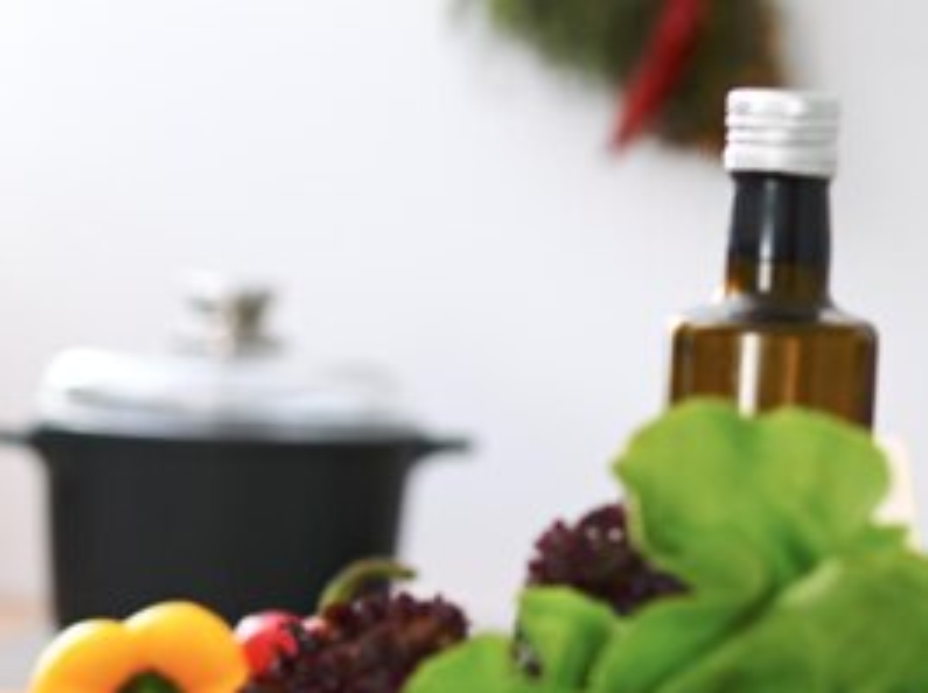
Question: What's the distance between the olive oil bottle seen at <779, 274> and the black cooking pot seen at <215, 470> in metres? Roughly is fine.
Answer: Roughly 1.4 meters.

Question: Is the olive oil bottle seen at <779, 274> nearer the camera than the spot at pixel <155, 491> is?
Answer: Yes.

Question: Say whether the black cooking pot sits closer to the lens than the spot at pixel <723, 561> does.
Answer: No.

Question: How far is the pot lid from where the picture was taken in metres? Roughly is fine.
Answer: 3.5 meters or so.

Question: What is the Euclidean distance between the pot lid seen at <218, 379> and the spot at pixel <723, 561> in metres? Roughly is fine.
Answer: Looks like 1.9 meters.

Question: Give me the direct distance from the spot at pixel <155, 491> to the spot at pixel <113, 323>. Report lengths in metres. Roughly is fine.
Answer: Close to 0.6 meters.

Question: Let me know the depth of the spot at pixel <113, 323>. Report lengths in metres. Roughly is fine.
Answer: Depth: 4.0 meters.

Question: If I'm looking through this camera, how far away is the spot at pixel <278, 222> in metres? Roughly is fine.
Answer: Close to 3.9 meters.

